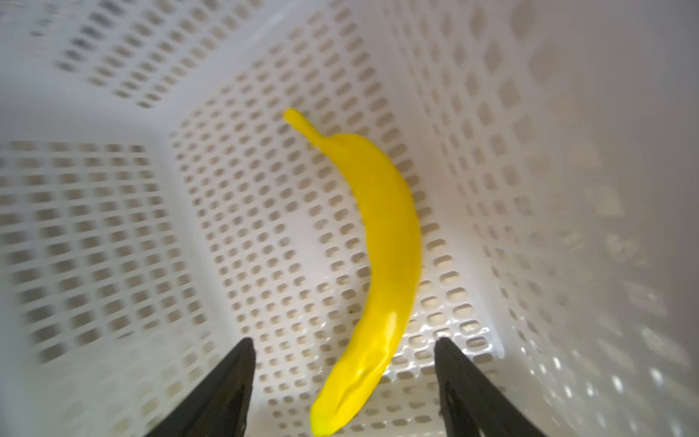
If I flick the white basket @ <183, 229> sideways toward whichever left-or-right border of the image is closest, does it go right or left? Left
Should the camera pan right to bring the white basket @ <183, 229> to the centre of the shot? No
